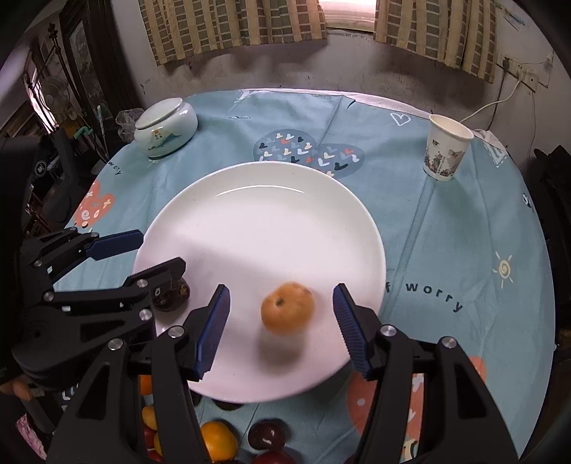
<question>Estimate the distance between the camera and the tan fruit at (x=287, y=309). [mm]</question>
<answer>Roughly 162 millimeters.</answer>
<question>The tan fruit at (x=287, y=309) width? [mm]</question>
<answer>Roughly 45 millimeters.</answer>
